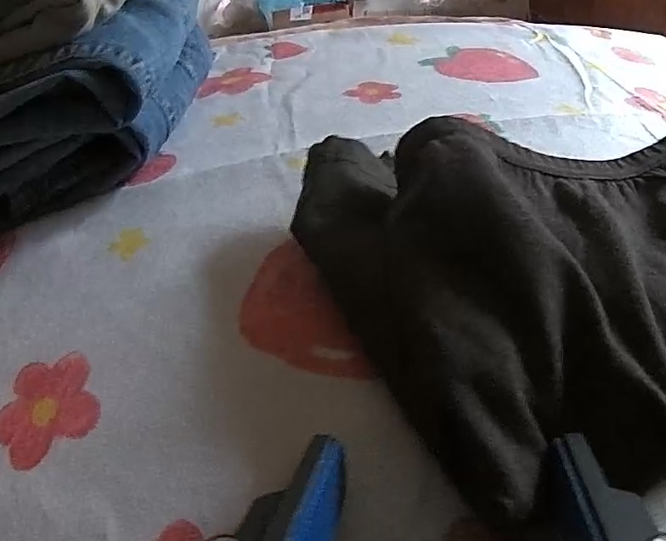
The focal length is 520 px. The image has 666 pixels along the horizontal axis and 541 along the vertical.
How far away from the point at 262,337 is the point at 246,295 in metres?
0.021

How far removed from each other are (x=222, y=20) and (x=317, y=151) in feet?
6.381

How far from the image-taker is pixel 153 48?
0.681 feet

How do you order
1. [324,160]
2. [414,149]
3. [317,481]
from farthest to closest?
[324,160], [414,149], [317,481]

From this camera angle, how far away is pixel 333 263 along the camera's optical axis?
16.5 cm

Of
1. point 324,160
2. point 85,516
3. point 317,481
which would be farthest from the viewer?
point 324,160

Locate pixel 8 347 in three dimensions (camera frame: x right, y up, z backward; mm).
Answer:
(-127, -25, -172)

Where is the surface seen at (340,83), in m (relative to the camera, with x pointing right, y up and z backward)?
(0.001, 0.119, -0.320)

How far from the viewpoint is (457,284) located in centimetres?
13.5

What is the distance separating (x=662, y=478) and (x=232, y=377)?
0.405 ft

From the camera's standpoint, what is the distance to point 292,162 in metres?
0.246

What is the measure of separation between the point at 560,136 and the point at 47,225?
10.52 inches

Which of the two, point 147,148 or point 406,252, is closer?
point 406,252

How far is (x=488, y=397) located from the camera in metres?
0.113

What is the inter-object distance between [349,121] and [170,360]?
0.551 feet

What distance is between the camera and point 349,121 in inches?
10.85

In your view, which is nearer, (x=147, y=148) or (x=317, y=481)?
(x=317, y=481)

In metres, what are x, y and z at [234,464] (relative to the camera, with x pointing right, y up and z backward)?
(-0.028, -0.050, -0.131)

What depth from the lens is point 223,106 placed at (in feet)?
1.003

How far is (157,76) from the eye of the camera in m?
0.212

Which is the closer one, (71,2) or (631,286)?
(631,286)

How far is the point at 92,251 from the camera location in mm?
208

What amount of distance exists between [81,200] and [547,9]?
7.292 feet
